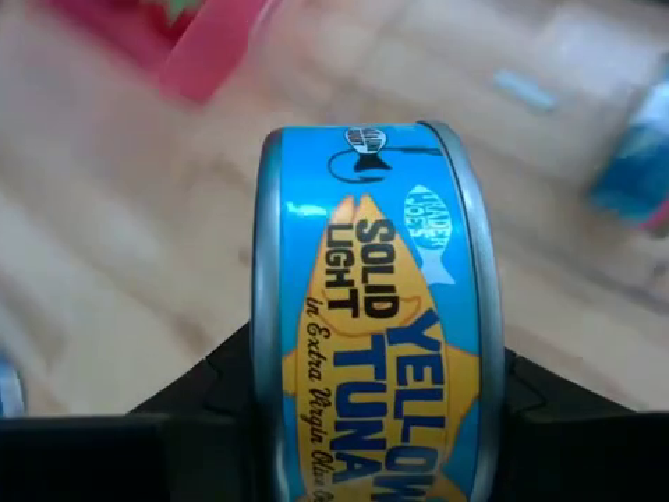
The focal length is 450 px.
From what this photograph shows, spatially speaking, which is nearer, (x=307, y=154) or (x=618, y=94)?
(x=307, y=154)

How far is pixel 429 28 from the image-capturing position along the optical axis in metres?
0.316

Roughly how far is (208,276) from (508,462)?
0.921 ft

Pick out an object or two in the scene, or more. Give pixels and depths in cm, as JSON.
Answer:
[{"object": "rims", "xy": [266, 335], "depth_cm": 6.5}]

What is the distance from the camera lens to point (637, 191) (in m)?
0.215

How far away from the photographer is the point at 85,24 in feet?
1.224

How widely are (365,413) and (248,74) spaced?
32.4 centimetres

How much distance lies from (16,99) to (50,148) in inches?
2.62

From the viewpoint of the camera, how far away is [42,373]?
33.7 cm

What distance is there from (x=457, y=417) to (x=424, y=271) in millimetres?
21

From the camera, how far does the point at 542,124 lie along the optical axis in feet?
0.953

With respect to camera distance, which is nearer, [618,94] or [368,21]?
[618,94]

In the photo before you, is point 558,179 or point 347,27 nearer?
point 558,179

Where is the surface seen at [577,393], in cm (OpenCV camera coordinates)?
(3.5, 2.0, 6.6)

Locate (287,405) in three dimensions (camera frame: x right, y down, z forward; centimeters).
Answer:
(-0.7, 2.2, 6.5)

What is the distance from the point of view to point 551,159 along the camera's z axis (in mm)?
286

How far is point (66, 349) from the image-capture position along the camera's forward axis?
1.102 feet

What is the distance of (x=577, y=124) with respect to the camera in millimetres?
286
